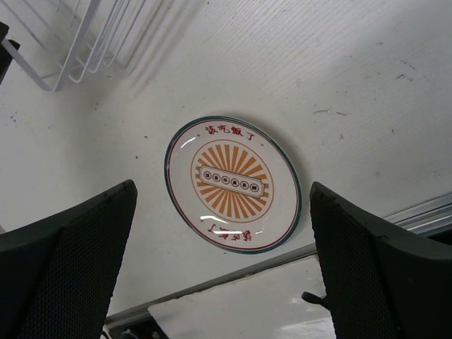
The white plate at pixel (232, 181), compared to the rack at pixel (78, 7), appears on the right side in the image.
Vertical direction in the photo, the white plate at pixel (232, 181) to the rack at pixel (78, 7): up.
